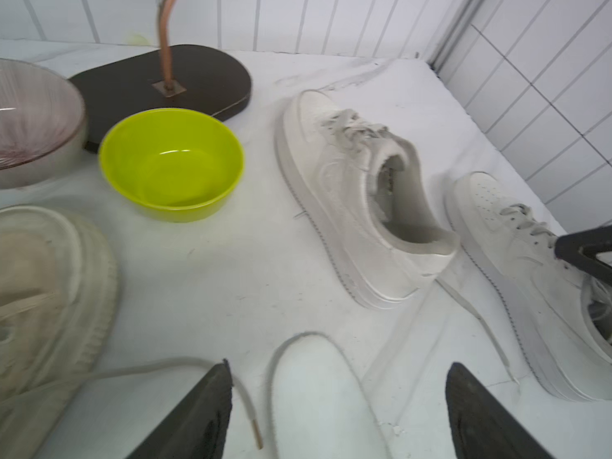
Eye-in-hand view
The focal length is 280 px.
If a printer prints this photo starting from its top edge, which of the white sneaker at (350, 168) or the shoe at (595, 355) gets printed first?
the white sneaker
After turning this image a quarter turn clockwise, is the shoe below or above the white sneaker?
below
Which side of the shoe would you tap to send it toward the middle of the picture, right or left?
right
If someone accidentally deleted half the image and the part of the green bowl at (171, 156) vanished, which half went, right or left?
left
